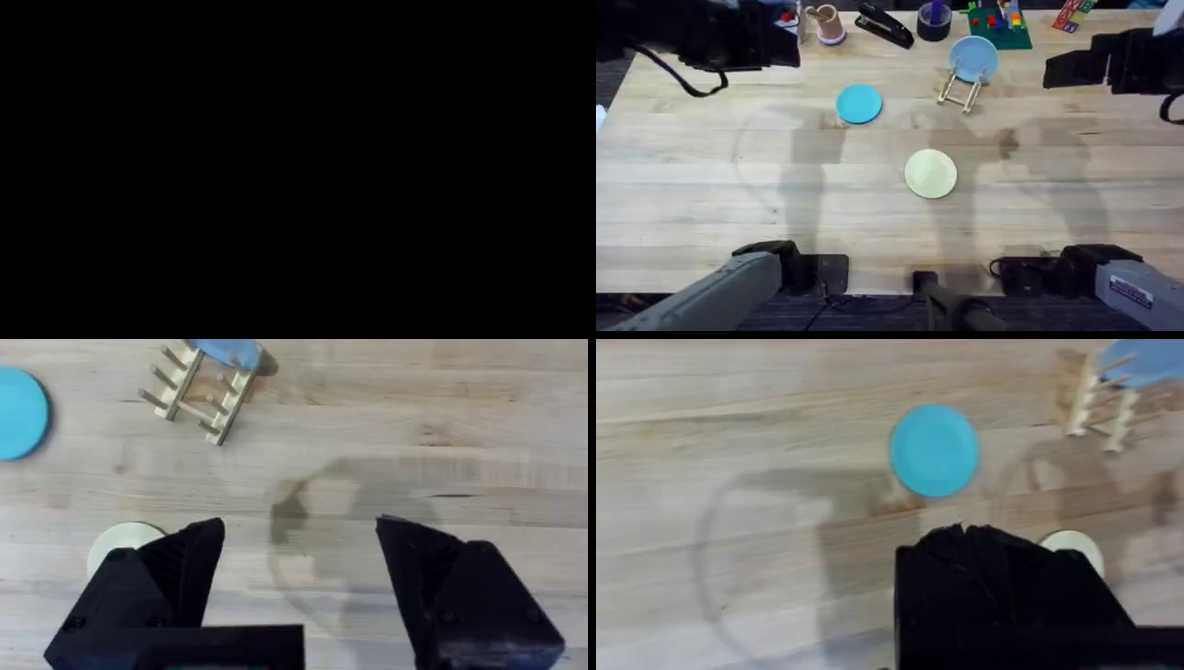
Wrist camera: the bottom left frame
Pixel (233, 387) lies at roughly 38cm from the camera.
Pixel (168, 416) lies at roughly 40cm from the camera.
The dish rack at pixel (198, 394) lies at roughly 41cm from the camera.
